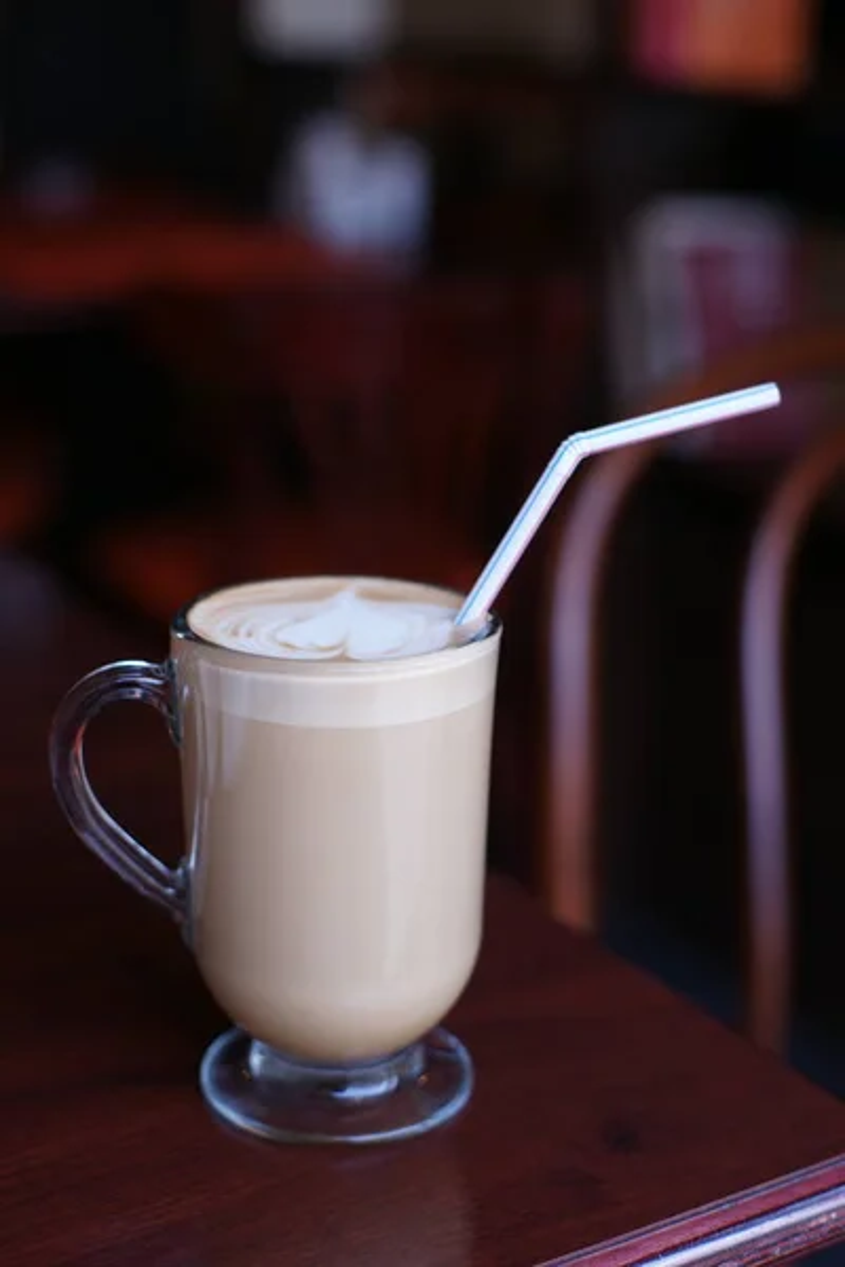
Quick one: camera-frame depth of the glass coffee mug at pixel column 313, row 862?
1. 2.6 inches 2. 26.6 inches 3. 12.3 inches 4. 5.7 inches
2. 26.6 inches
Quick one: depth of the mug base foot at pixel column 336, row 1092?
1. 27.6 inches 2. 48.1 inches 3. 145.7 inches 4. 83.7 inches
1. 27.6 inches
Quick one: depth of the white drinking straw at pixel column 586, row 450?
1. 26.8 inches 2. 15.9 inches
1. 26.8 inches
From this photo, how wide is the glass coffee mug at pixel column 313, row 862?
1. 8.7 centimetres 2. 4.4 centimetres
1. 8.7 centimetres
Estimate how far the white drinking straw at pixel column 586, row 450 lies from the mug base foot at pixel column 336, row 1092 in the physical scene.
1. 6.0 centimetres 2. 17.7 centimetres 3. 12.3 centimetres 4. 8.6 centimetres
2. 17.7 centimetres
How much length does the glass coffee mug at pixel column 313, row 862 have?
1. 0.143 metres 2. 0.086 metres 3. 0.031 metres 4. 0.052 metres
1. 0.143 metres
